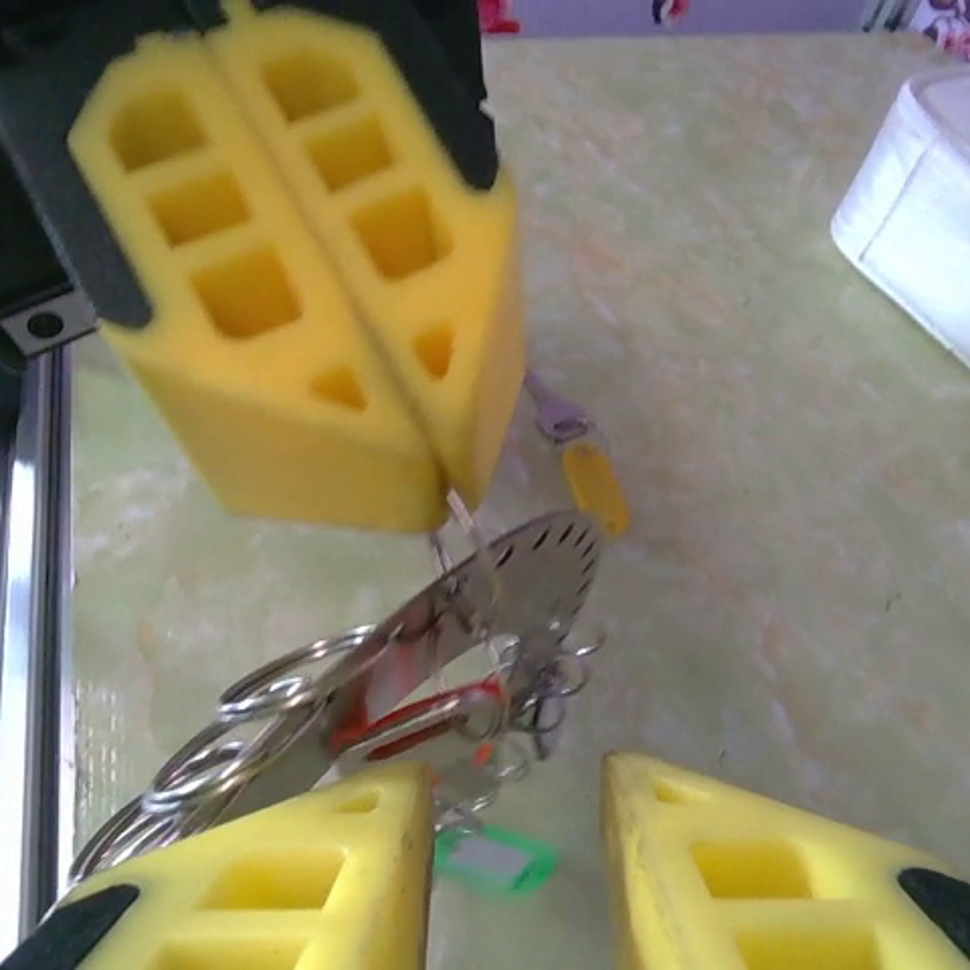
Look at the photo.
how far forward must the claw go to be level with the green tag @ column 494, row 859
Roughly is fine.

5 inches

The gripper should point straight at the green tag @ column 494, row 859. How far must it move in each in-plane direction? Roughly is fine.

Left by 0 inches, down by 6 inches

